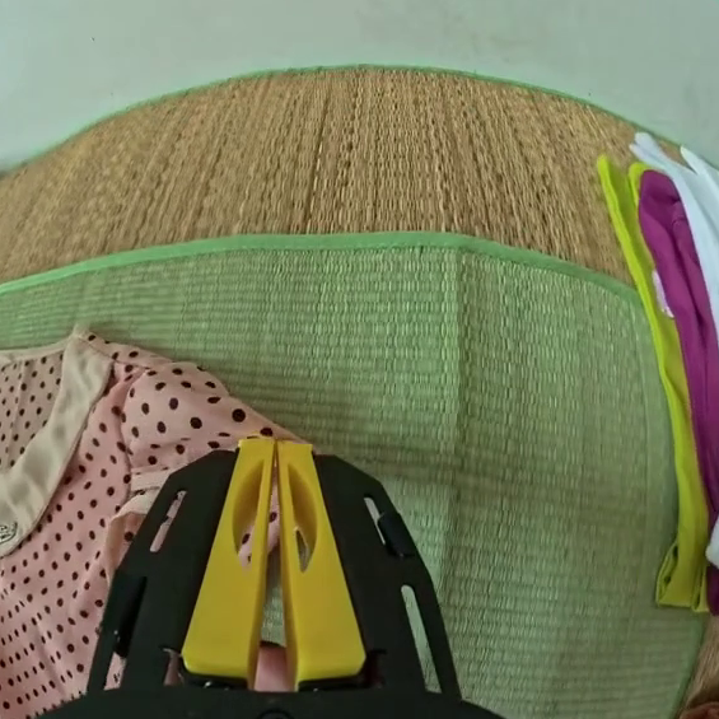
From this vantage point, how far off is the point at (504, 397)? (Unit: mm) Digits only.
209
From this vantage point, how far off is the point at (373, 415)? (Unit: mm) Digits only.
207
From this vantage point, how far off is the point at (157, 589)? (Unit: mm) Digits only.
53
